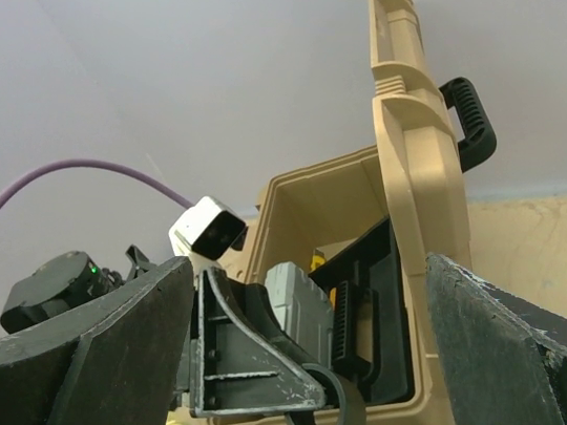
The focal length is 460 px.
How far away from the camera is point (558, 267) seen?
60.5 centimetres

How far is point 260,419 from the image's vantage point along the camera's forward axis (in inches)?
18.18

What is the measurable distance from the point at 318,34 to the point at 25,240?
647 mm

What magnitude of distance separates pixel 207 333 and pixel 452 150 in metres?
0.198

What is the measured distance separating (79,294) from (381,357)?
0.374m

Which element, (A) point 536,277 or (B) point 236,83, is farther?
(B) point 236,83

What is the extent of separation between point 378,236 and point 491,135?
30.0 cm

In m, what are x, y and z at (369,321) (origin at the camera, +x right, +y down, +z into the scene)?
(0.116, 0.147, 0.609)

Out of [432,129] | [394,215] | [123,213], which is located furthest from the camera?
[123,213]

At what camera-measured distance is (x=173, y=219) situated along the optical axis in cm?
115.9

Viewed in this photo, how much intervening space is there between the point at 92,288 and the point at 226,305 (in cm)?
9.9

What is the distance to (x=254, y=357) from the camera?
30.5 centimetres

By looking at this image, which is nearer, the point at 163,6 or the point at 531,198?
the point at 531,198

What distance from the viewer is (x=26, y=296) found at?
1.062 feet

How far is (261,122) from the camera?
2.898 ft

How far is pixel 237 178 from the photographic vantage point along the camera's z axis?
103.3 centimetres

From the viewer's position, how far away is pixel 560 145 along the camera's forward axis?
26.50 inches

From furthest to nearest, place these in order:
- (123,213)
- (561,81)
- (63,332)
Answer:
(123,213) > (561,81) > (63,332)

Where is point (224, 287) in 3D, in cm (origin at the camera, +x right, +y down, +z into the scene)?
(-4.2, 5.3, 32.7)

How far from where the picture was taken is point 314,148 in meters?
0.877

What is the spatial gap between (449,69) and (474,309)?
0.634 m

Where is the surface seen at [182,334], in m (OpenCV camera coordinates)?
(-0.027, 0.033, 0.124)

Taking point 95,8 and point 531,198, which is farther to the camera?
point 95,8
